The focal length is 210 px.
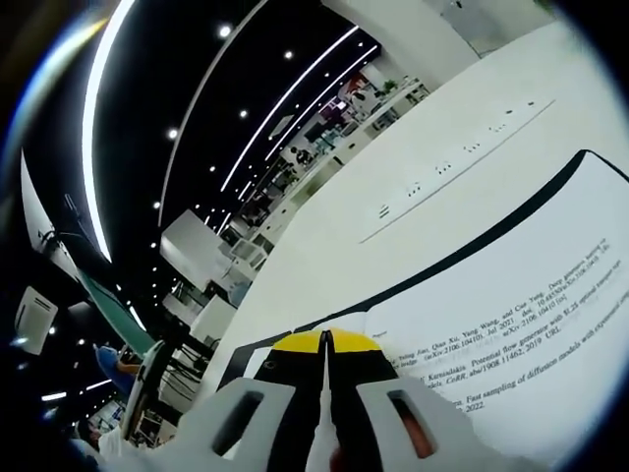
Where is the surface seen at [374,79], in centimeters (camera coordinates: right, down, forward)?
(174.8, -537.0, 520.6)

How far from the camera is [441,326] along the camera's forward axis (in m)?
0.080

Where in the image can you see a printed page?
(531, 315)

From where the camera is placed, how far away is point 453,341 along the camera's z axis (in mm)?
69

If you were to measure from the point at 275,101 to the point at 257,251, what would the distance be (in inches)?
137.66

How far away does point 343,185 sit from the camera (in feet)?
1.782

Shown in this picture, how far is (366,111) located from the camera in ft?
11.584

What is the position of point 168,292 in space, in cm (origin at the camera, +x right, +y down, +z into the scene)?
(-417.7, 140.6, 439.0)

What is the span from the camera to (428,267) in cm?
12.1

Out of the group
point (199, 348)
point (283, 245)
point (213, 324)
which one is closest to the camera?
point (199, 348)

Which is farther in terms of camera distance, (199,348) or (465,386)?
(199,348)

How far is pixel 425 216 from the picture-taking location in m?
0.166

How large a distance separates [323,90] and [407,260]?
271.43 inches

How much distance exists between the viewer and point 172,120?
2036 millimetres

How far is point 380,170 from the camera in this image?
0.366m

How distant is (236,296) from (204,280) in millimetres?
1037

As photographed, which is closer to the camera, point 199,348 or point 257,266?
point 199,348

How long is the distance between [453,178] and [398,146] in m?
0.271
